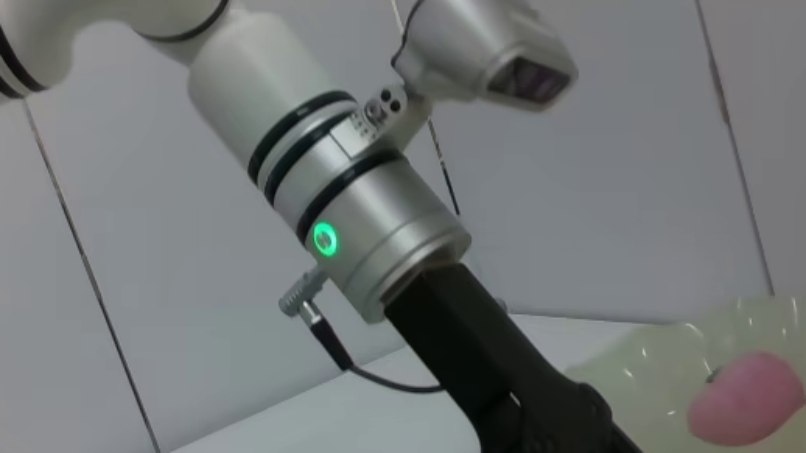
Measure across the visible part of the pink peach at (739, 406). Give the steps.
Actual size ≈ 6.3 cm
Endpoints: (699, 437), (791, 368)
Size in the image = √((791 − 699)² + (437 − 368)²) = 115 px
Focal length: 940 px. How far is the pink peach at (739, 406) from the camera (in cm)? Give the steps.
Depth = focal length × actual size ÷ size in the image = 940 × 6.3 ÷ 115 = 51.5 cm
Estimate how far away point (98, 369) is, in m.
0.934
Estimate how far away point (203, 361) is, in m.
0.968
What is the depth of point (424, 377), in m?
0.898
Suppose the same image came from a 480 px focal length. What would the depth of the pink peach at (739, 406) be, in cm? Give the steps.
Depth = focal length × actual size ÷ size in the image = 480 × 6.3 ÷ 115 = 26.3 cm
